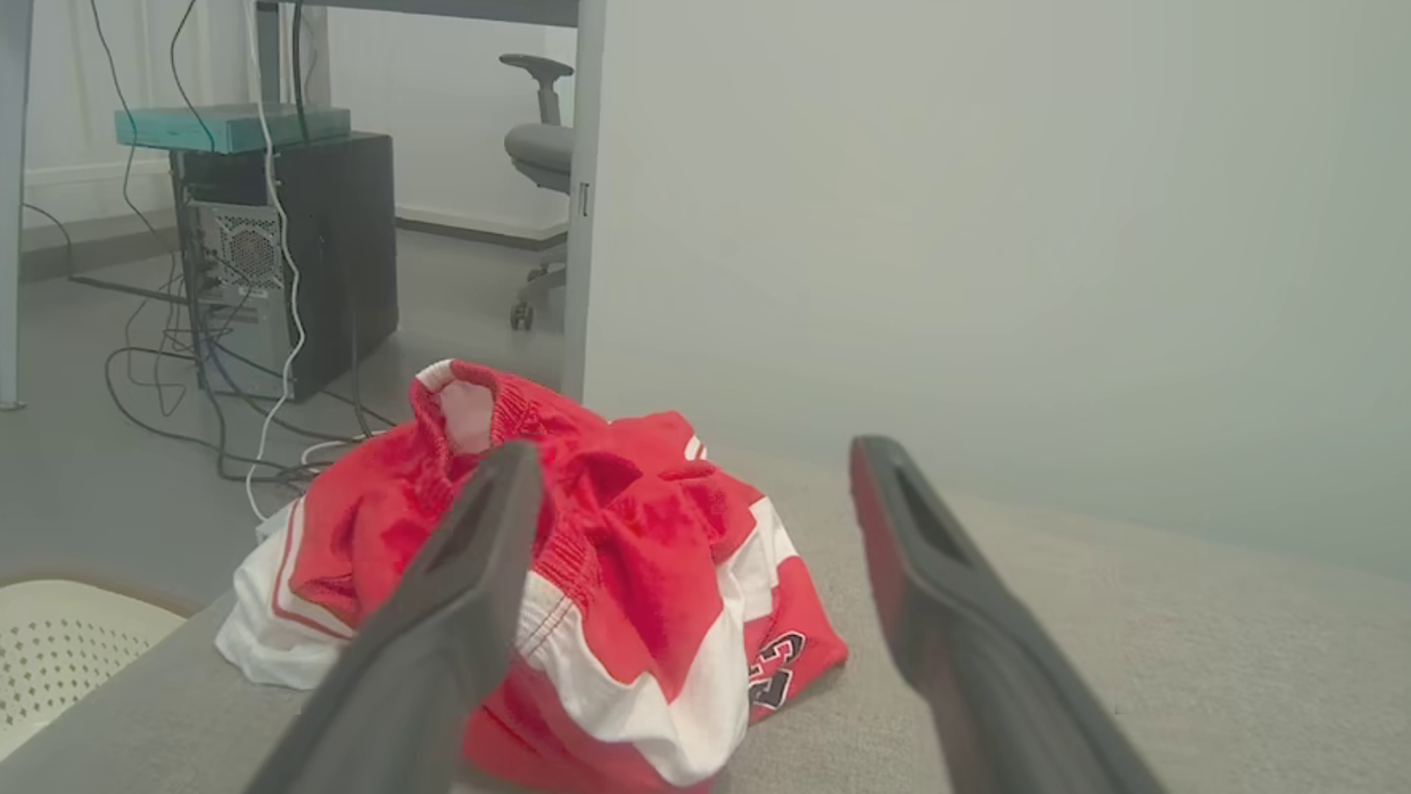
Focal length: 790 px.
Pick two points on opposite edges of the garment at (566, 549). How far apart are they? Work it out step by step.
Real size ~ 14.2 cm
Endpoints: (481, 767), (617, 422)
Size in pixels = sqrt((617 - 481)**2 + (767 - 422)**2) = 371 px
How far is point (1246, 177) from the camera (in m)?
0.655
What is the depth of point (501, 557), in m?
0.086
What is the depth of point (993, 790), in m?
0.063
